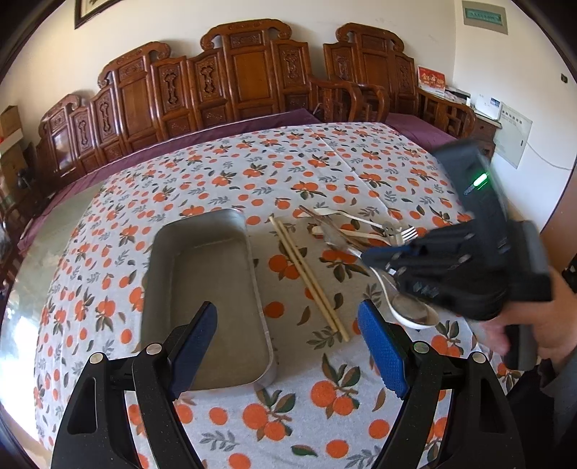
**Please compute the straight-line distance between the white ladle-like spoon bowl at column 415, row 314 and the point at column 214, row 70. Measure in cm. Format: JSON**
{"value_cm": 138.6}

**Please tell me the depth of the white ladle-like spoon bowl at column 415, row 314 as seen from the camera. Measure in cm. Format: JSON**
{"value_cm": 18.9}

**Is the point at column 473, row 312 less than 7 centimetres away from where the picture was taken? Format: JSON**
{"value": false}

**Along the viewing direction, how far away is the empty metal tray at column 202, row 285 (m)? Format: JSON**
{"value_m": 0.259}

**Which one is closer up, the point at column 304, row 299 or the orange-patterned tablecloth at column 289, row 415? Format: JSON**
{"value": "orange-patterned tablecloth at column 289, row 415"}

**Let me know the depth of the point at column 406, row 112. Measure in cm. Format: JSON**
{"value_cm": 120.1}

